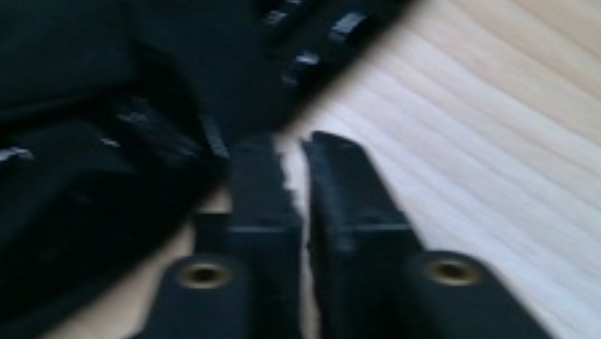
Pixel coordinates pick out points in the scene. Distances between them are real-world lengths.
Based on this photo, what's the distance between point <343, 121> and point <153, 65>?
~0.049 metres

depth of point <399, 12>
I'd estimate 0.158 metres.

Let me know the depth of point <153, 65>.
Close to 0.142 metres.

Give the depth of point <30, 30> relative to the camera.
I'd estimate 0.140 metres.

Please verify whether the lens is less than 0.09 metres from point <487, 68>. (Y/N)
N

